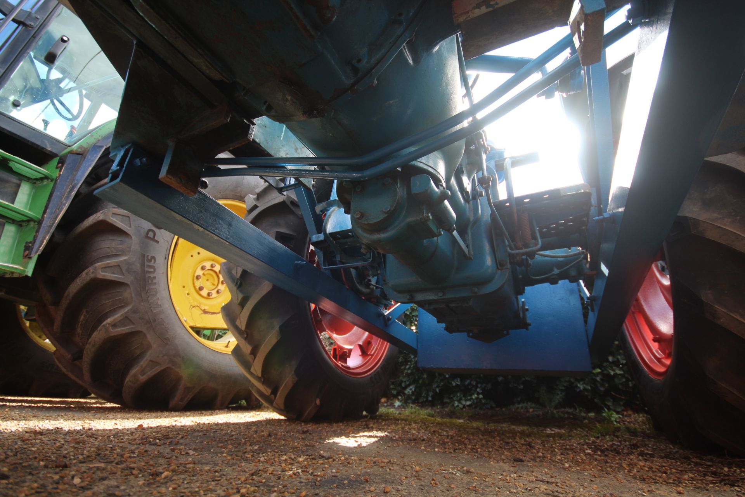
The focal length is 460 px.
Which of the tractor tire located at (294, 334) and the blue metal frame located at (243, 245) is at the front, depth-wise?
blue metal frame
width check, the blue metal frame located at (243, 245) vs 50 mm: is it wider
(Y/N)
Y
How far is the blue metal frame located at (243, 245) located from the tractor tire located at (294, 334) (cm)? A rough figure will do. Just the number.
64
